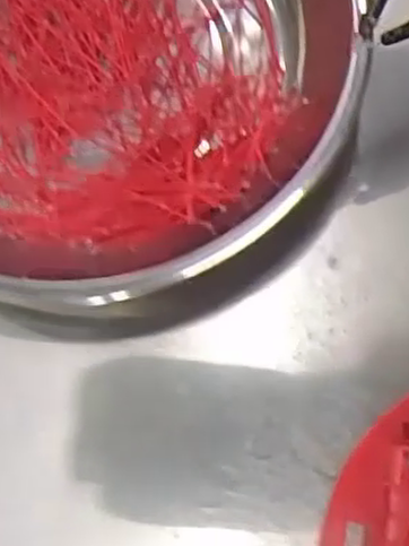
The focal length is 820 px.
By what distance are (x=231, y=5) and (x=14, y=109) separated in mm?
91

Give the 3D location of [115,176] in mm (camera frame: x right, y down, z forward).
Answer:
(-31, -34, 287)

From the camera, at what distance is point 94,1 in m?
0.302

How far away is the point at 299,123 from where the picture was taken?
291 mm

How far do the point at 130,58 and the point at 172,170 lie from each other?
0.049 metres

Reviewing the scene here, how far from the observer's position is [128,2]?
303 mm

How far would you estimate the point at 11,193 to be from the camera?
29.3cm

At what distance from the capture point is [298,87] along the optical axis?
0.296 meters

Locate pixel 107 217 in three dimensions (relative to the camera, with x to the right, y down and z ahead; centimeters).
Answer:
(-3.3, -1.9, 28.4)

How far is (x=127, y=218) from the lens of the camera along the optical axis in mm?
283

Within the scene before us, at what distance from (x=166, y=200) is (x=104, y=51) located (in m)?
0.062

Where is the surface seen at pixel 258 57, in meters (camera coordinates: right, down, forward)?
(0.023, -0.091, 0.340)

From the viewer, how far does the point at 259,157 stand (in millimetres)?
286

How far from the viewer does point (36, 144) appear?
29.3cm

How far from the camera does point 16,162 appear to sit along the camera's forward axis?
0.294 meters

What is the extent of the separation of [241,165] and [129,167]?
39mm
